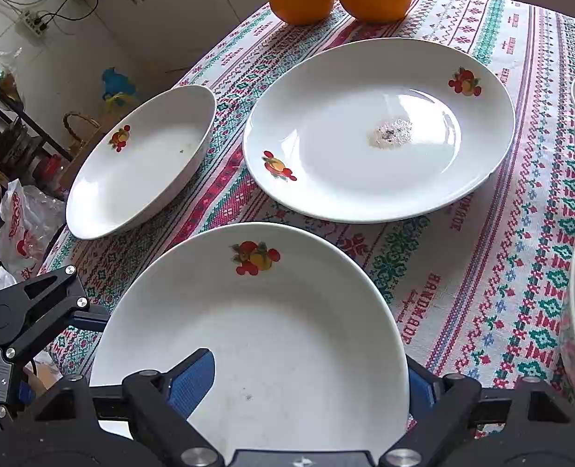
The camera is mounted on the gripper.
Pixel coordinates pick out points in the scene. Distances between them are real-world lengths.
Length of the straight line joining the spot at <327, 436> and the spot at <194, 22>?
1.607 m
Length of the straight line joining the spot at <431, 320> and the spot at <87, 287>?
0.282 m
Length of the straight line joining the spot at <172, 59> and the spot at <178, 112>?
1.551 m
Tell me the distance from the camera to the spot at <87, 287>.
0.277 m
So which is further, the spot at <327, 436> or the spot at <383, 284>?
the spot at <383, 284>
What distance separates the spot at <178, 112> from the camera?
0.335 m
